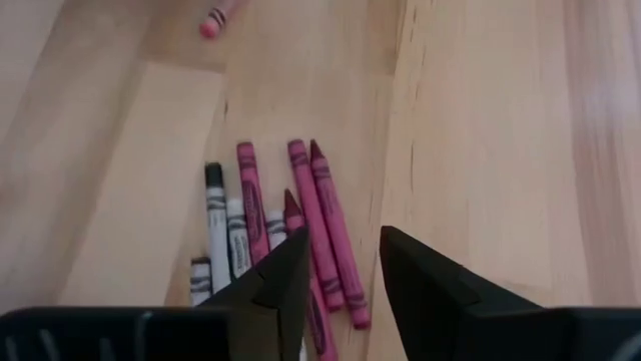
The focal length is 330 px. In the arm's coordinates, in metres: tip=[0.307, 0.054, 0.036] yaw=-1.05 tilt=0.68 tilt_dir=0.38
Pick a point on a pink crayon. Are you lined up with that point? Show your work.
Pink crayon: at (322, 247)
Where the gripper would land if lowered straight down: (331, 250)
Error right in the image: about -0.005 m
Error up in the image: about 0.002 m
Image right, in the arm's axes = (cos(yaw), sin(yaw)) = (cos(-1.05), sin(-1.05)) = (0.498, -0.867)
Image up, in the arm's axes = (-sin(yaw), cos(yaw)) = (0.867, 0.498)
Move = error right * image right + error up * image up = -0.005 * (0.498, -0.867) + 0.002 * (0.867, 0.498) = (-0.001, 0.005) m
Goal = tip + move = (0.307, 0.054) + (-0.001, 0.005) = (0.306, 0.059) m
Distance to move = sqrt((-0.001)^2 + 0.005^2) = 0.005 m
Lined up (within 0.02 m)? 0.005 < 0.02, so yes
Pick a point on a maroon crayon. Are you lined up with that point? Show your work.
Maroon crayon: at (252, 196)
Where the gripper would land if lowered straight down: (331, 250)
Error right in the image: about -0.038 m
Error up in the image: about 0.025 m
Image right, in the arm's axes = (cos(yaw), sin(yaw)) = (cos(-1.05), sin(-1.05)) = (0.498, -0.867)
Image up, in the arm's axes = (-sin(yaw), cos(yaw)) = (0.867, 0.498)
Move = error right * image right + error up * image up = -0.038 * (0.498, -0.867) + 0.025 * (0.867, 0.498) = (0.003, 0.045) m
Goal = tip + move = (0.307, 0.054) + (0.003, 0.045) = (0.310, 0.099) m
Distance to move = sqrt(0.003^2 + 0.045^2) = 0.045 m
Lined up (within 0.02 m)? 0.045 >= 0.02, so no
